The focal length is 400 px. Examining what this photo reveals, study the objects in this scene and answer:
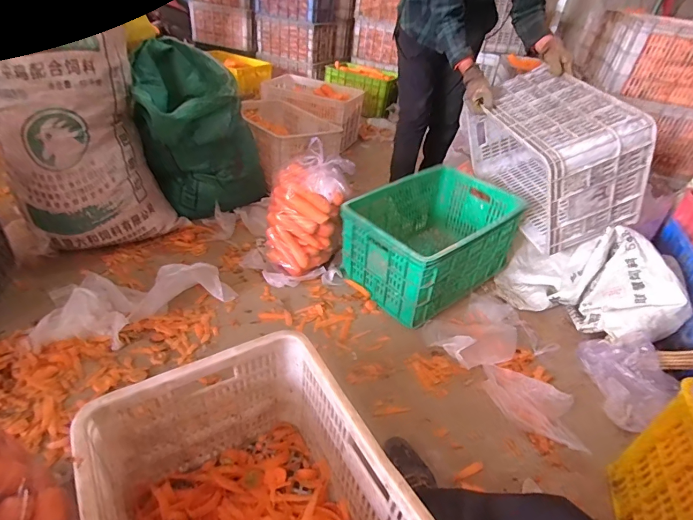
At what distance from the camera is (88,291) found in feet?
3.180

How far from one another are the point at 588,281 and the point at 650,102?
0.888 meters

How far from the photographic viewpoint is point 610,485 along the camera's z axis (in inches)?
32.47

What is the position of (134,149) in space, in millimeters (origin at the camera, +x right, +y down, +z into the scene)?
(-647, -335, 1206)

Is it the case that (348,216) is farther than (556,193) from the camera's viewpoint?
Yes

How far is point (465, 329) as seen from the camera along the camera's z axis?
1.082 m

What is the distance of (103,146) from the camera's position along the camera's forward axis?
1.106 metres

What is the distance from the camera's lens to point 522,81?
121.4 centimetres

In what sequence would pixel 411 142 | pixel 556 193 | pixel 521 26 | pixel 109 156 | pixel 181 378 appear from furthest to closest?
pixel 411 142, pixel 521 26, pixel 109 156, pixel 556 193, pixel 181 378

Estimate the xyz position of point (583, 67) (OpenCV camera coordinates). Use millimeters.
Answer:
(1186, -964, 1981)

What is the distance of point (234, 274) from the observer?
121.3 cm

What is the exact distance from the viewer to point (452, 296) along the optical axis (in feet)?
3.933

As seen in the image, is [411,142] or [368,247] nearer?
[368,247]

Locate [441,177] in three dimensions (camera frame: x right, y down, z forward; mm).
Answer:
(334, -293, 1399)

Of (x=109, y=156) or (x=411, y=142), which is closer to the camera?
(x=109, y=156)

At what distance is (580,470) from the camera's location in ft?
2.785

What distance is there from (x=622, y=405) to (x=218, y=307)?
3.417 feet

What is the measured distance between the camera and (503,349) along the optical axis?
103.4 cm

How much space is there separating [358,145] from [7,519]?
82.81 inches

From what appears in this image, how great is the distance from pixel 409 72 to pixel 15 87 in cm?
115.2

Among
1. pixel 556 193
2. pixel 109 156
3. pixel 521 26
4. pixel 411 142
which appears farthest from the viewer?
pixel 411 142

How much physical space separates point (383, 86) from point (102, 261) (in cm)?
199.9

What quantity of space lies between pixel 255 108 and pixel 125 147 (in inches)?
32.53
